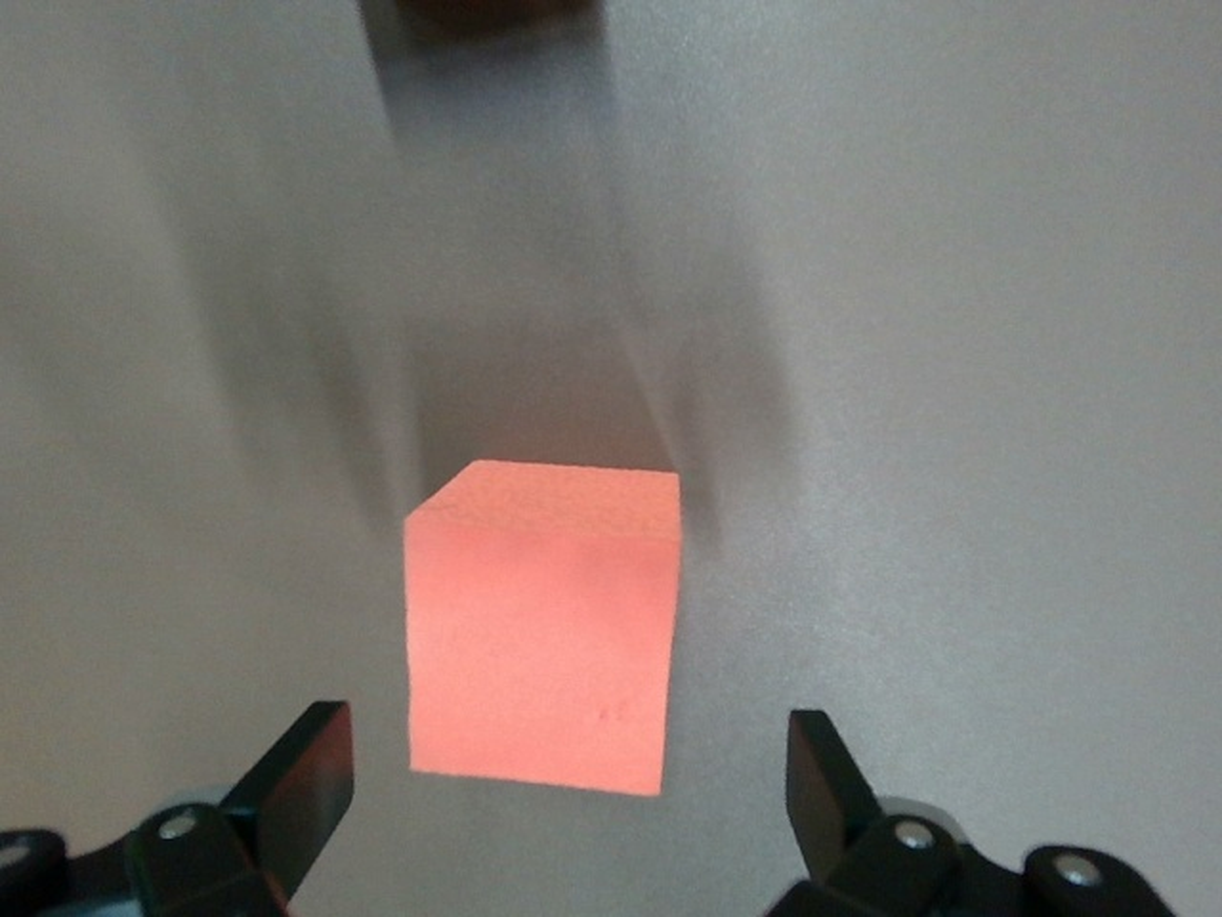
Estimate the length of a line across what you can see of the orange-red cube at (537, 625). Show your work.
Physical size ≈ 5.9 cm
Edge pixels: (405, 616), (672, 635)
Size in pixels = √((672 - 405)² + (635 - 616)²) = 268 px
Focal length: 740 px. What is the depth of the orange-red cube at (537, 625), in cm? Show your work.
Depth = focal length · physical size / size in pixels = 740 · 5.9 / 268 = 16.3 cm
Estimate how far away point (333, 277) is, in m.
0.21
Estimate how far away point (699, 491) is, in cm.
21.5
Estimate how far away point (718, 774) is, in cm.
23.2
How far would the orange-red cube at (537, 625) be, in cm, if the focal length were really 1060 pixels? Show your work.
Depth = focal length · physical size / size in pixels = 1060 · 5.9 / 268 = 23.3 cm
